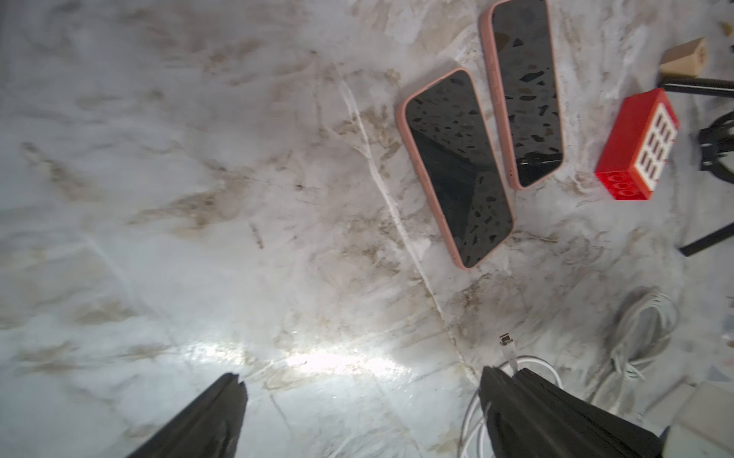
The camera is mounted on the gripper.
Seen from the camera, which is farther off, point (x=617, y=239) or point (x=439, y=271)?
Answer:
Point (x=617, y=239)
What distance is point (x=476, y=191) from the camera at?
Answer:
22.5 cm
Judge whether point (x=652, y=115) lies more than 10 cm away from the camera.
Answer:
Yes
